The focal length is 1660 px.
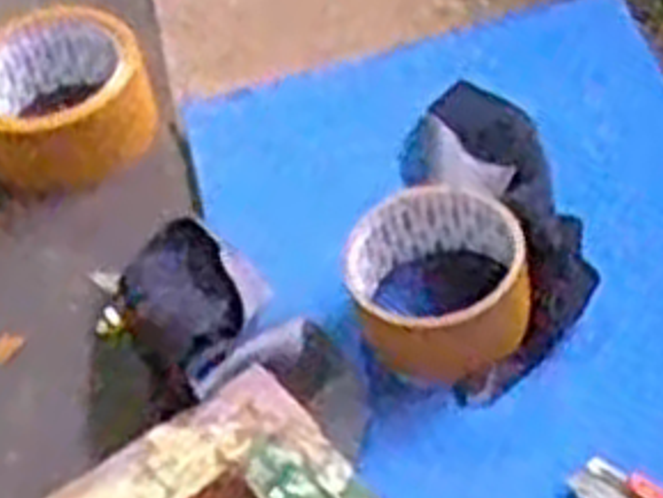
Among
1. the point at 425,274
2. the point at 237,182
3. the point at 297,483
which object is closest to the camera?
the point at 297,483

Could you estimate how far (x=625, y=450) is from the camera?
0.717m

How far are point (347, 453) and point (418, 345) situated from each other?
6.4 centimetres

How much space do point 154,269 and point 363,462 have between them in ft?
0.466

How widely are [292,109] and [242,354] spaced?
178 mm

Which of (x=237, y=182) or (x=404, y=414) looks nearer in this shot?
(x=404, y=414)

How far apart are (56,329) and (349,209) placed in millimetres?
157

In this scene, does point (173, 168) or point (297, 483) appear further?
point (173, 168)

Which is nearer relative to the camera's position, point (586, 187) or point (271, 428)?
point (271, 428)

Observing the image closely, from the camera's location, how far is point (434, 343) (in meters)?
0.764

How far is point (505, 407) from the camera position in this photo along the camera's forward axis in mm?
748

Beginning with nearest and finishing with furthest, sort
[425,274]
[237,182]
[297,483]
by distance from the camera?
1. [297,483]
2. [425,274]
3. [237,182]

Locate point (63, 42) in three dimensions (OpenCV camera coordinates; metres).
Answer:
(-0.138, -0.107, 0.876)

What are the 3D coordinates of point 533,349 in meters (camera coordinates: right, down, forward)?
(0.093, 0.046, 0.761)

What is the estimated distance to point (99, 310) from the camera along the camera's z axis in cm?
81.1

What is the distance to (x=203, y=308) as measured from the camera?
0.777 meters

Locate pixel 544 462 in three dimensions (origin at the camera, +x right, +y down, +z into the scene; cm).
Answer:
(9.2, 9.2, 71.5)

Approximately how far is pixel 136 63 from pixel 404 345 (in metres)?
0.225

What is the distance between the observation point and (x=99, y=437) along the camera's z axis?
2.532ft

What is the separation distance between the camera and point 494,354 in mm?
758

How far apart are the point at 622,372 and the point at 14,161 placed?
0.332m

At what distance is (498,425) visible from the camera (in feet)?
2.430

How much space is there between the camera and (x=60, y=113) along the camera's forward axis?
2.855ft
